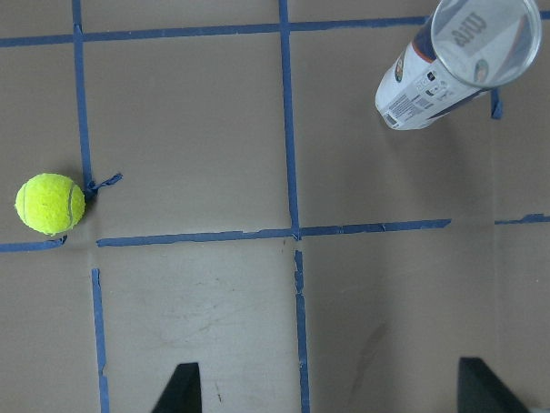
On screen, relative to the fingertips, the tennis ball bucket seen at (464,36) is higher.
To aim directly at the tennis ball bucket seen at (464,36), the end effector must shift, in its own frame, up.
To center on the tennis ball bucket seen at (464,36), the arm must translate right.
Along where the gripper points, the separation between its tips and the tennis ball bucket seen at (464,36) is 171mm.
